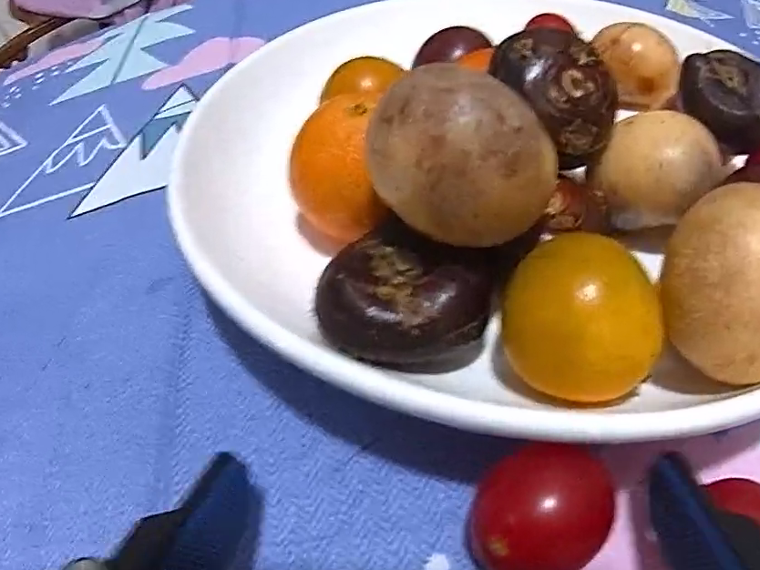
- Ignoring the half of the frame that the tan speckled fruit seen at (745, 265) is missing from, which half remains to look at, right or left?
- Right
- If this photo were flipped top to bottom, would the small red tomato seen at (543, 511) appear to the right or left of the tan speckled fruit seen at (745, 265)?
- Left
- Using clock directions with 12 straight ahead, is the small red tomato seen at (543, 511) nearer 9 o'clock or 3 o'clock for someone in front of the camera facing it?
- 9 o'clock
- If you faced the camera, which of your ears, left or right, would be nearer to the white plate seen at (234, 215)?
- Right
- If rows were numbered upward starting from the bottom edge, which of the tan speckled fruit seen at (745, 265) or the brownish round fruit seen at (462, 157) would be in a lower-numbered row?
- The tan speckled fruit
